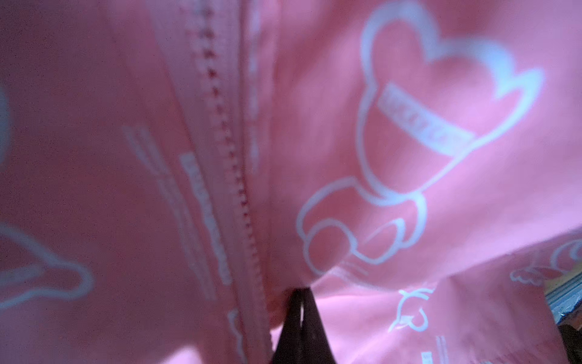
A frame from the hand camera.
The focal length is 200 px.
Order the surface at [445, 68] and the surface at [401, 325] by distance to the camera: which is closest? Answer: surface at [445, 68]
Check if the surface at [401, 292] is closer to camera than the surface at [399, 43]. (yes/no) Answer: No.
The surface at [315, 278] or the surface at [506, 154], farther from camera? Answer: surface at [315, 278]
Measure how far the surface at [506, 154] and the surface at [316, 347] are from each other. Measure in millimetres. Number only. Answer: 74
